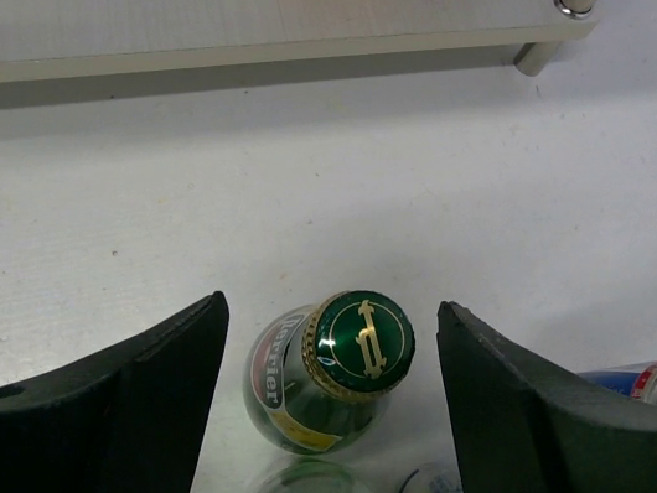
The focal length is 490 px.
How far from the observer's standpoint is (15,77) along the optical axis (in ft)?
0.90

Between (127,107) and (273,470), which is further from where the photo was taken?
(127,107)

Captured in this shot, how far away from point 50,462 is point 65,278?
0.859 ft

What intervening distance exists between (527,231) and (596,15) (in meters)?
0.16

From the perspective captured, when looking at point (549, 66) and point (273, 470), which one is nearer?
point (273, 470)

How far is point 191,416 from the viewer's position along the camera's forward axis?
119 millimetres

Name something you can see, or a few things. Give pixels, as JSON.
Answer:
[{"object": "green bottle", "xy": [314, 385]}]

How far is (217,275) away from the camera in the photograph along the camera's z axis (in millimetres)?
308

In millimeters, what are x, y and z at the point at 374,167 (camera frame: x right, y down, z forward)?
(34, -57, 349)

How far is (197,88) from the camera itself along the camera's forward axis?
35.2cm

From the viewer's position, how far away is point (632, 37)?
431 millimetres

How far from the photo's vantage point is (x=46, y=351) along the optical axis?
0.921 ft

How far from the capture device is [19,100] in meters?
0.33

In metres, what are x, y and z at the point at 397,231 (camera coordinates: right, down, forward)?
(0.048, -0.011, 0.334)

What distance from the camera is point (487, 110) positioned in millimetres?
380

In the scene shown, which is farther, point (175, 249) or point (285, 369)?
point (175, 249)

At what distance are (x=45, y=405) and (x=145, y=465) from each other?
0.03 m

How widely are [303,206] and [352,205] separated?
3.4cm
